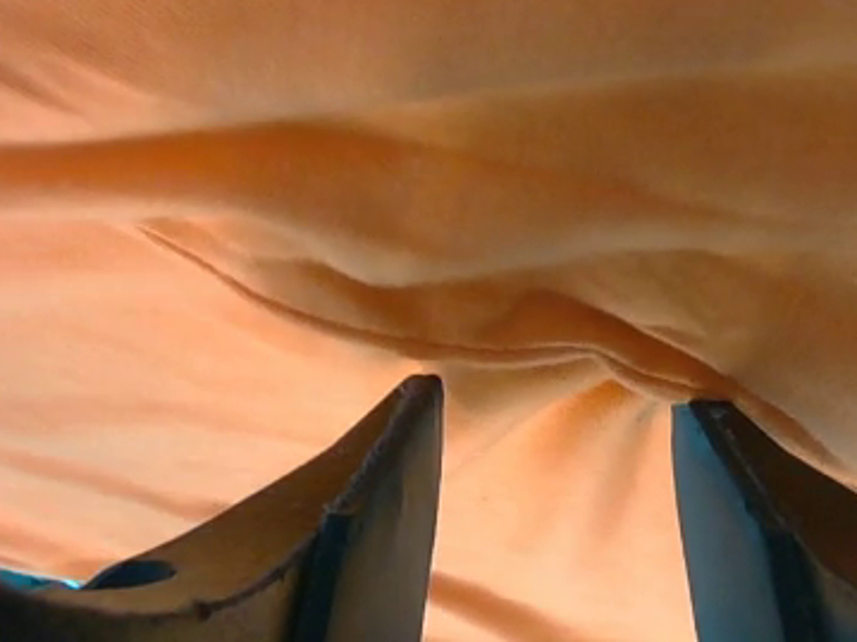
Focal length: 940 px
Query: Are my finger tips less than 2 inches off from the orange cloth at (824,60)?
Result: no
